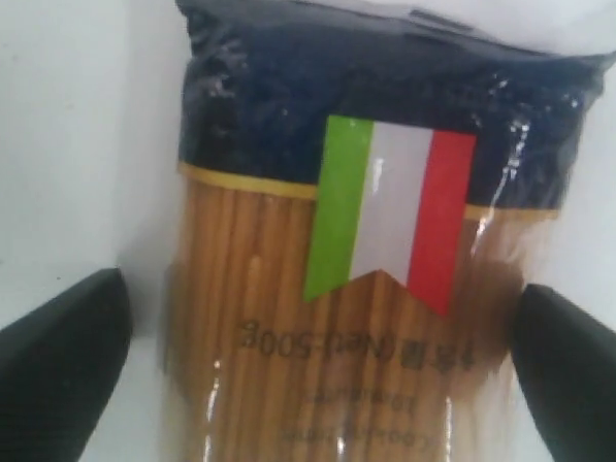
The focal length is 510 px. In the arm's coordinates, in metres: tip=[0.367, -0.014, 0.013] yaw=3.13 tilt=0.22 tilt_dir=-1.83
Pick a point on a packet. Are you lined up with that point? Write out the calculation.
Packet: pixel (257, 287)
Going straight down, the gripper lands at: (334, 335)
Gap right in the image ≈ -0.017 m
Gap up in the image ≈ 0.018 m
Image right, in the arm's axes = (cos(yaw), sin(yaw)) = (cos(3.13), sin(3.13)) = (-1.000, 0.012)
Image up, in the arm's axes = (-sin(yaw), cos(yaw)) = (-0.012, -1.000)
Move = gap right × image right + gap up × image up = -0.017 × (-1.000, 0.012) + 0.018 × (-0.012, -1.000) = (0.017, -0.018) m
Goal = tip + move = (0.367, -0.014) + (0.017, -0.018) = (0.384, -0.032) m
Length of the move = √(0.017² + (-0.018)²) = 0.025 m
Lined up (within 0.02 m)? 0.025 ≥ 0.02, so no
